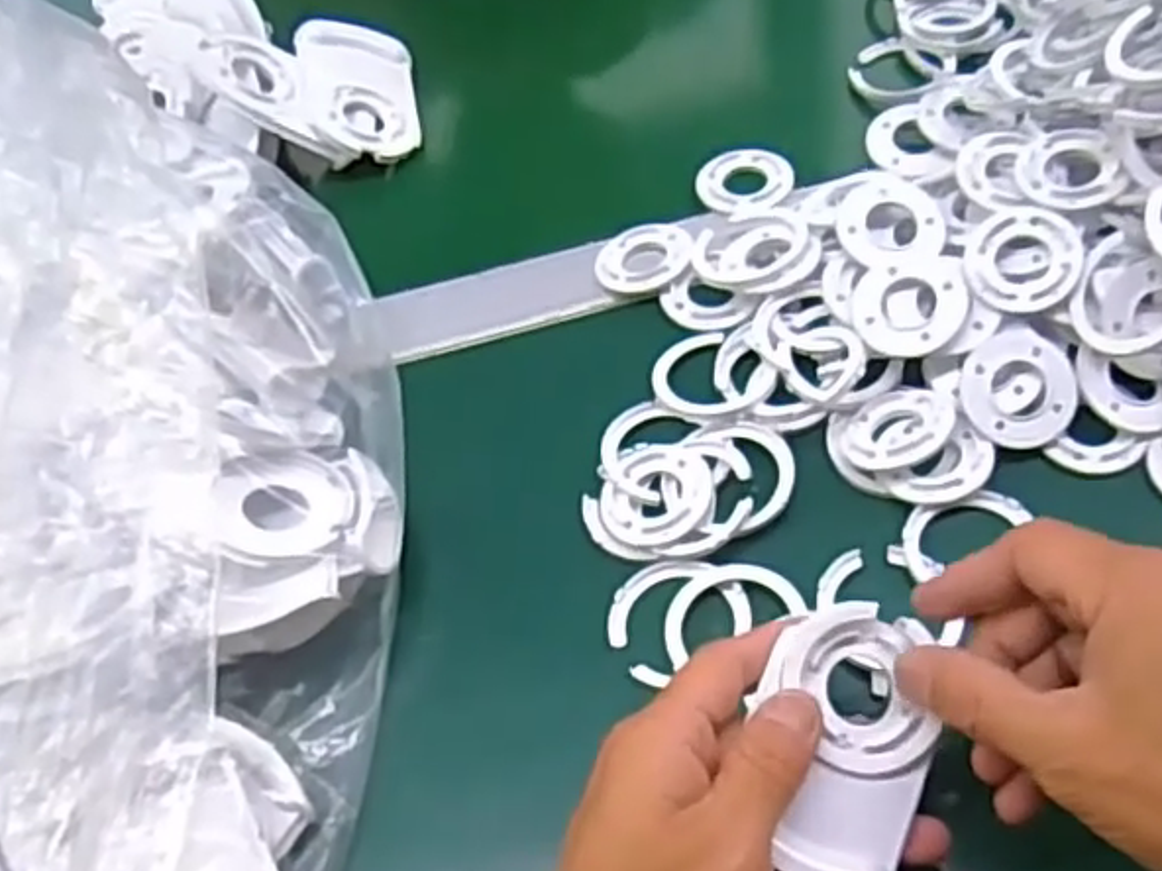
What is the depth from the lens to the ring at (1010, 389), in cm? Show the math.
Edges: (1019, 325), (1019, 451)
Physical size across the view ~ 4.8 cm
Apparent size = 451 - 325 = 126 px
Focal length ~ 1160 px
Distance = focal length * physical size / apparent size = 1160 * 4.8 / 126 = 44.2 cm
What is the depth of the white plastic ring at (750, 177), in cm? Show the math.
Edges: (694, 187), (795, 176)
Physical size across the view ~ 4.7 cm
Apparent size = sqrt((795 - 694)**2 + (187 - 176)**2) = 102 px
Distance = focal length * physical size / apparent size = 1160 * 4.7 / 102 = 53.5 cm
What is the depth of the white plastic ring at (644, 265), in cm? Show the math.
Edges: (594, 261), (690, 261)
Physical size across the view ~ 4.2 cm
Apparent size = 690 - 594 = 96 px
Distance = focal length * physical size / apparent size = 1160 * 4.2 / 96 = 50.8 cm
